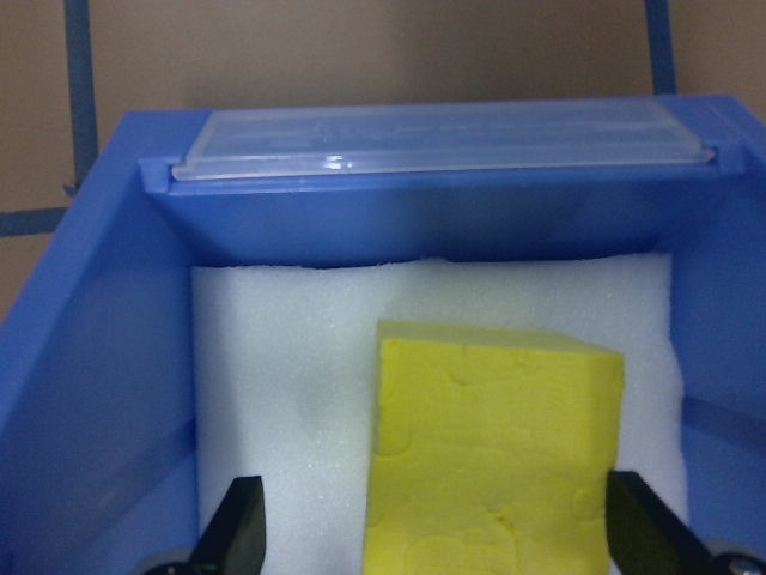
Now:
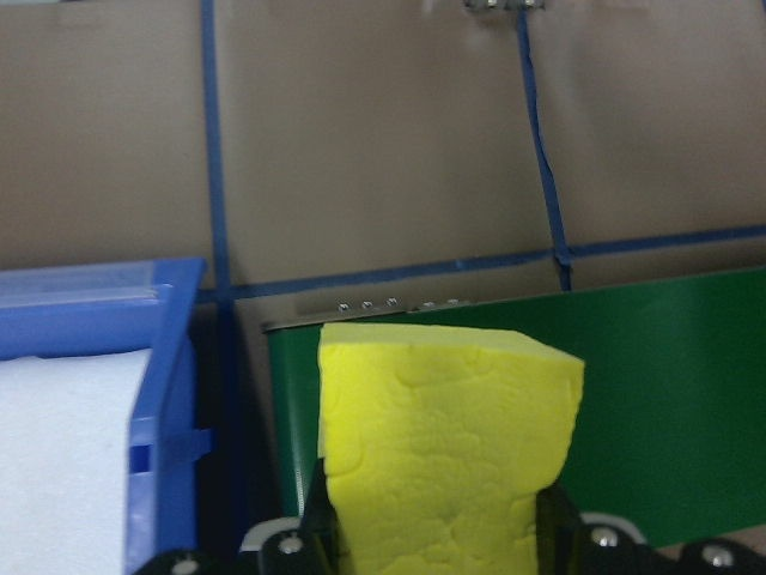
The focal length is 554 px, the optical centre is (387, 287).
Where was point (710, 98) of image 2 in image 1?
out of view
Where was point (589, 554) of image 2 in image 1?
on the gripper
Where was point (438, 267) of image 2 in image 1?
out of view
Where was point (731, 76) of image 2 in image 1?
out of view
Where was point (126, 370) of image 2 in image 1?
[596, 292]
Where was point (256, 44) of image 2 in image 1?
out of view
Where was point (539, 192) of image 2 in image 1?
out of view
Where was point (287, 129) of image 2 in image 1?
out of view
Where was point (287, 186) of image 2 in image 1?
out of view
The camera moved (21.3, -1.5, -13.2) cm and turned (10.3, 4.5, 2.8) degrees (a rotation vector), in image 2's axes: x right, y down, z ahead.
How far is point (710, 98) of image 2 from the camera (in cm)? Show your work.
Same point in image 1: out of view, so can't triangulate
Depth by eye ~ 44.7 cm
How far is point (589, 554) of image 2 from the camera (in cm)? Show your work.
Same point in image 1: it moves with the camera, so can't triangulate
Depth by eye ~ 10.5 cm
